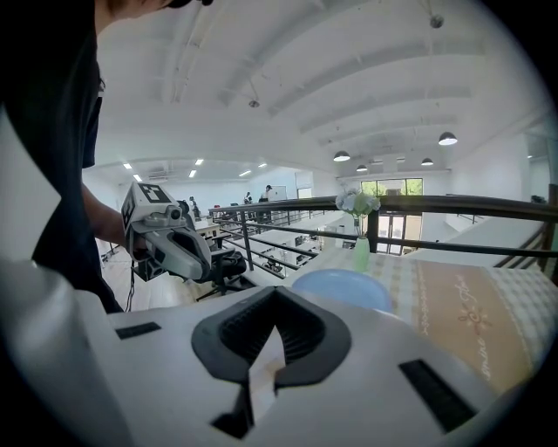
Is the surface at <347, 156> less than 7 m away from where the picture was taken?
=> yep
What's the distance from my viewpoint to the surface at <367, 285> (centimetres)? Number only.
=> 31.7
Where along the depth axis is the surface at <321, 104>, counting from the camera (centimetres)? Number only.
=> 281.6
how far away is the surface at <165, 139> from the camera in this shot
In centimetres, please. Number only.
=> 213.2
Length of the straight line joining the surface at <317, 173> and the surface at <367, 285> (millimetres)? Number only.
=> 6018
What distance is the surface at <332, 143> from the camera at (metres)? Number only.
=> 4.504
